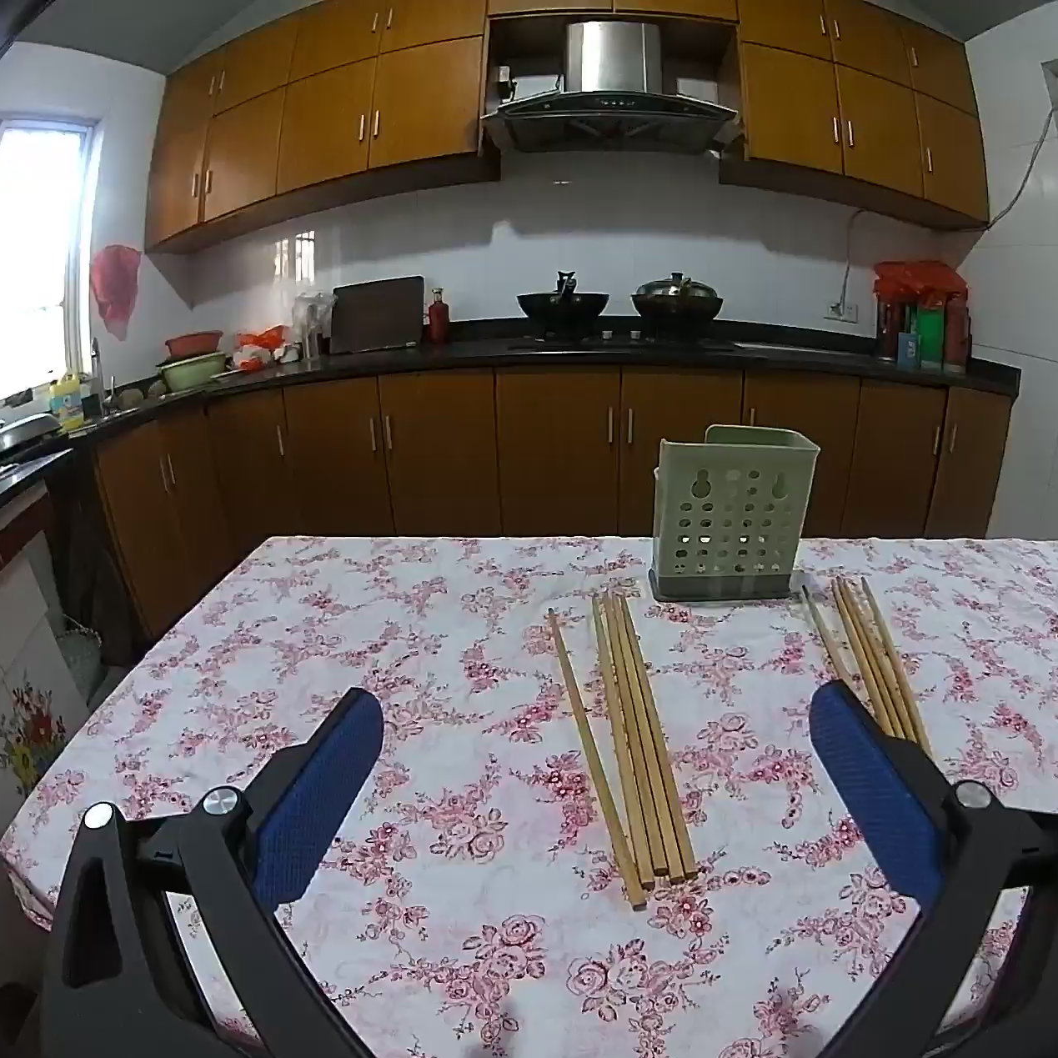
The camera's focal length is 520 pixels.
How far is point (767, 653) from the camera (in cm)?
38.1
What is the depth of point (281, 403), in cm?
147.4
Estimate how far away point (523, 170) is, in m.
1.669
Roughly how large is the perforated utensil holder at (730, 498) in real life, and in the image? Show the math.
Real size ≈ 15.7 cm
Edges: (729, 599), (739, 426)
Size in pixels = √((739 - 729)² + (599 - 426)²) = 173 px
